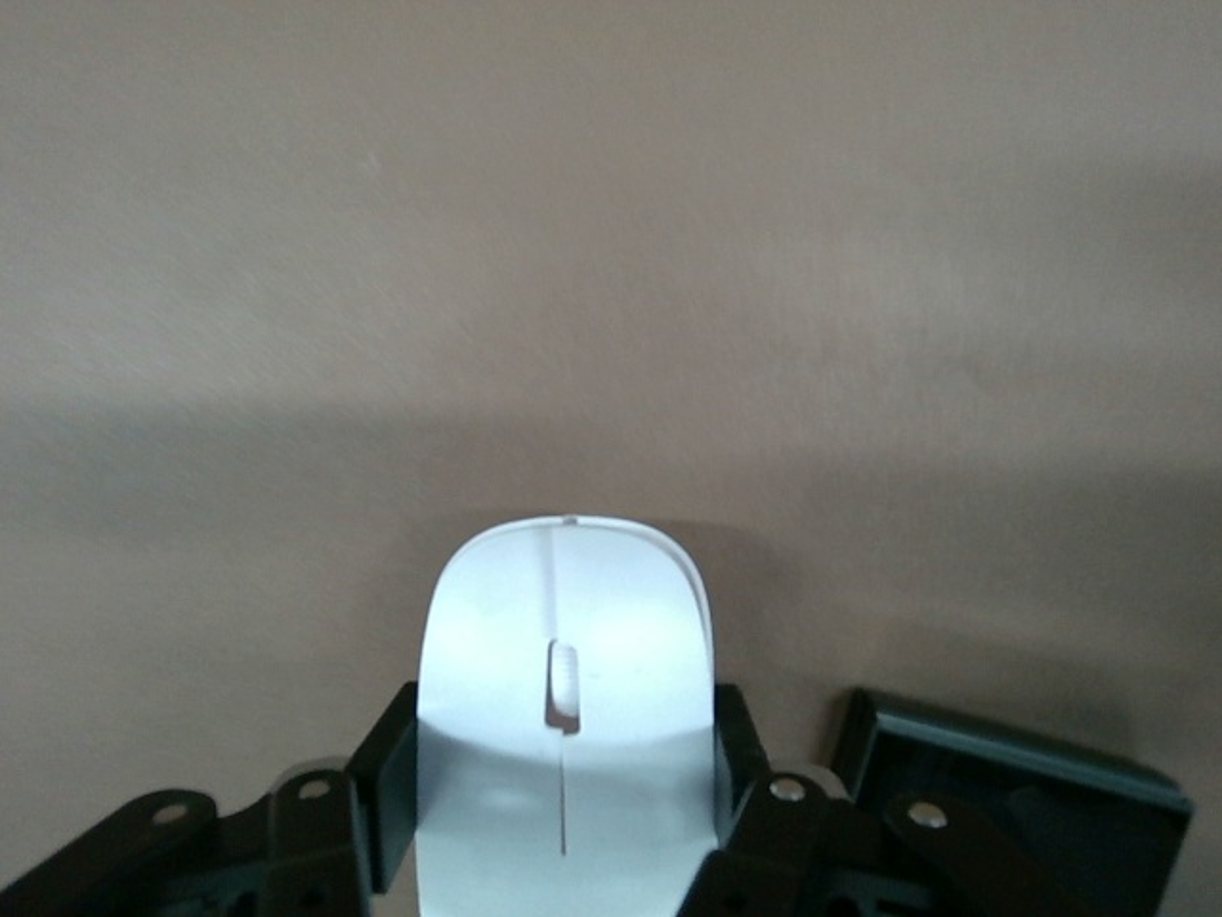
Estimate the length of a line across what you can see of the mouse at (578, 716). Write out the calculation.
True span: about 5.3 cm
Edges: (419, 716), (713, 716)
Apparent span = 713 - 419 = 294 px
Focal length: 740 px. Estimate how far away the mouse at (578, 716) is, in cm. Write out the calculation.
Depth = focal length * true span / apparent span = 740 * 5.3 / 294 = 13.3 cm
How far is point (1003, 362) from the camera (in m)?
0.166
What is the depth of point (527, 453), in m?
0.171
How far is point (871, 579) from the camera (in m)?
0.170
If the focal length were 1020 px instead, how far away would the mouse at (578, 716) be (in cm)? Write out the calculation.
Depth = focal length * true span / apparent span = 1020 * 5.3 / 294 = 18.4 cm
